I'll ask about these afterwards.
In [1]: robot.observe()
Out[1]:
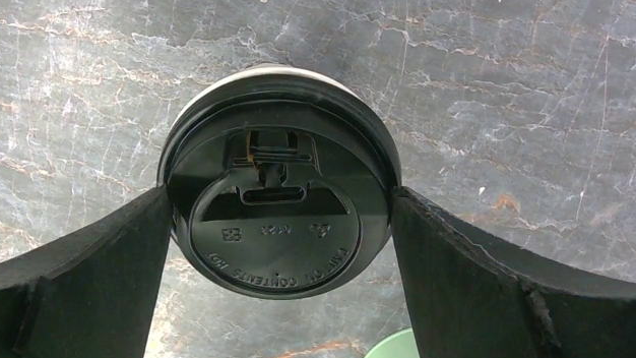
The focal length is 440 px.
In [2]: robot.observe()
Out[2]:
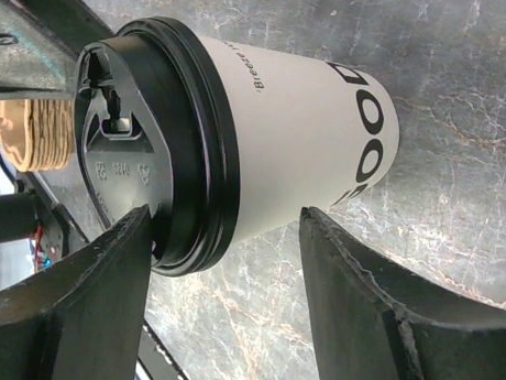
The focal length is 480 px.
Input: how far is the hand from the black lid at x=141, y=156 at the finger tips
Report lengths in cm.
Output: 3.2
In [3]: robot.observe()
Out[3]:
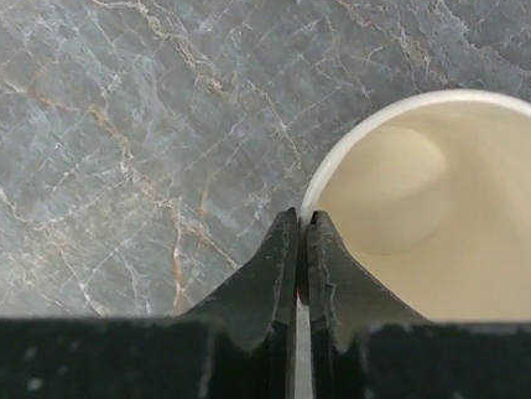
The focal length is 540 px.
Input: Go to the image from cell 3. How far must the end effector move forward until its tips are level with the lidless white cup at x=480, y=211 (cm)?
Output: 3.3
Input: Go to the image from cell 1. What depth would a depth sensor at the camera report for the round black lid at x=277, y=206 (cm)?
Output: 14.7
